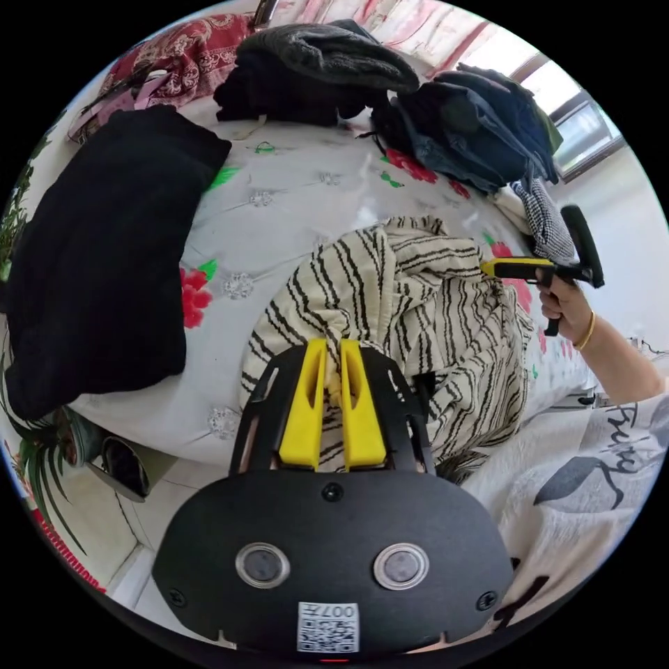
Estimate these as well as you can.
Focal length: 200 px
Prompt: the depth at the spot at pixel x=460, y=193?
A) 53 cm
B) 25 cm
C) 37 cm
Response: C) 37 cm

Prompt: Compared with the spot at pixel x=187, y=457, is the spot at pixel x=405, y=179 farther from the camera?
A) Yes
B) No
Response: A) Yes

Prompt: How much more distant from the viewpoint is the spot at pixel x=382, y=221 than the spot at pixel x=203, y=413?
A) 10 cm
B) 5 cm
Response: A) 10 cm

Prompt: I'd like to know the distance between the spot at pixel x=203, y=413 and the spot at pixel x=405, y=179.
A) 51 cm
B) 99 cm
Response: A) 51 cm

Prompt: What distance is the spot at pixel x=387, y=409 from the camera at?
A) 4 cm
B) 2 cm
C) 1 cm
D) 8 cm
Response: D) 8 cm

Prompt: Need depth of the spot at pixel x=270, y=217 from the camera.
A) 22 cm
B) 11 cm
Response: A) 22 cm

Prompt: For the log: distance between the spot at pixel x=460, y=193 and the spot at pixel x=387, y=409?
A) 27 cm
B) 59 cm
Response: B) 59 cm

